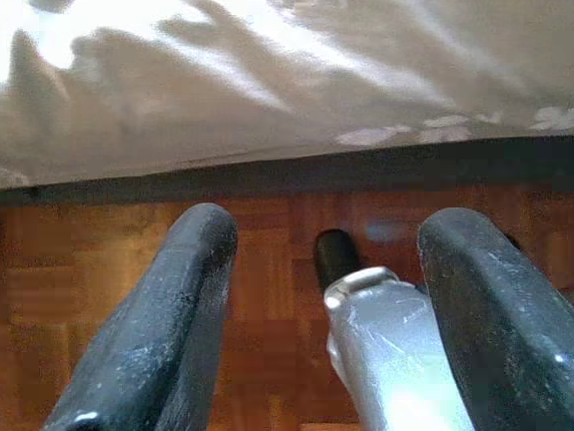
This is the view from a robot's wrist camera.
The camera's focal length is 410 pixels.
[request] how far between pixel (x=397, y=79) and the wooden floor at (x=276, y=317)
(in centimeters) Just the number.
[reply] 54.6
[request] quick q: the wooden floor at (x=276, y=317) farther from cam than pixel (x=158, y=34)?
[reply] yep
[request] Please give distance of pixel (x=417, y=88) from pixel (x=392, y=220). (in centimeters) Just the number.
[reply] 46.2
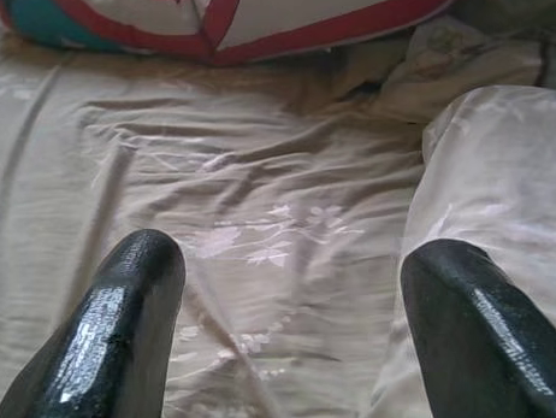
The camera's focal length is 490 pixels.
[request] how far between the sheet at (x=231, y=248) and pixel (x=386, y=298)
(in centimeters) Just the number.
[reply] 17.7
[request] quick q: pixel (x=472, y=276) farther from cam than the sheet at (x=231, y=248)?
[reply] nope
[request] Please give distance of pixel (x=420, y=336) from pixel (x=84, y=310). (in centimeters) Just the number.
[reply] 6.7
